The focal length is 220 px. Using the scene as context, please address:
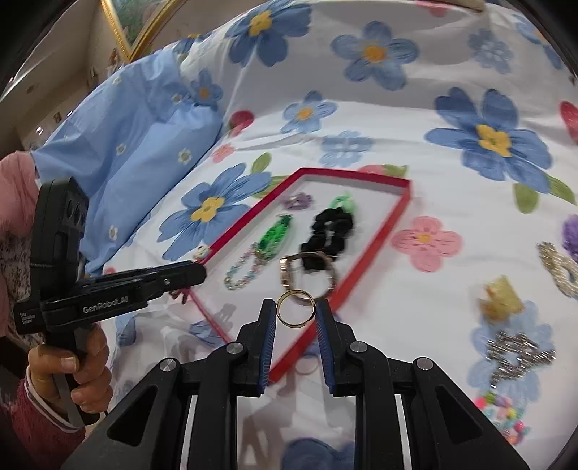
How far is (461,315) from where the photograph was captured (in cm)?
15.3

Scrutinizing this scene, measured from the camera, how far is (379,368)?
0.065 metres

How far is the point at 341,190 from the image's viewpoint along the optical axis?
339 mm

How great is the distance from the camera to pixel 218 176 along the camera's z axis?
1.707 feet

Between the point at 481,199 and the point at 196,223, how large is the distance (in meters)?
0.500

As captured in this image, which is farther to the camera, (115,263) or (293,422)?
(115,263)

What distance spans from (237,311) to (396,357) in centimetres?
18.3

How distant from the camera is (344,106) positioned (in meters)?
0.420

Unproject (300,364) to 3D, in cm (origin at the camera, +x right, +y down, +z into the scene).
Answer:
(0.6, 10.5, 18.0)

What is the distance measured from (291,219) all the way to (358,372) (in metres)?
0.280

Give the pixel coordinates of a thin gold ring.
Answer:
(295, 308)

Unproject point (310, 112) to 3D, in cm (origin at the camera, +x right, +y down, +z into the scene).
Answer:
(4.1, -32.0, 45.7)

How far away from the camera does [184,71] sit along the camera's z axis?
0.553m

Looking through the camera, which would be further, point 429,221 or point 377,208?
point 377,208

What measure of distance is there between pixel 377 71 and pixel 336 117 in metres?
0.148

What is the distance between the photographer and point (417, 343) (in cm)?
15.7

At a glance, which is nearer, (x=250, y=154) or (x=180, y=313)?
(x=180, y=313)

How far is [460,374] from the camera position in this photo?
0.122 meters
